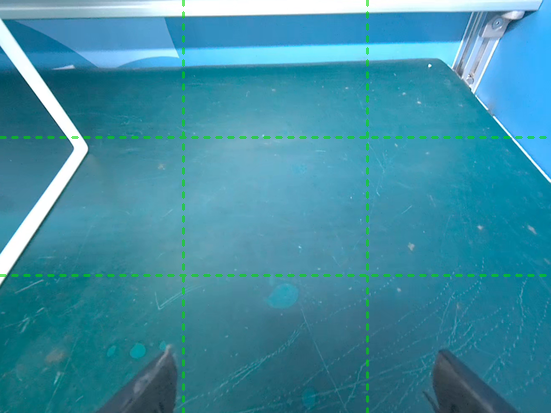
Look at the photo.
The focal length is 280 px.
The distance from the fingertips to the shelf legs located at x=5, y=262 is 22.5 cm.
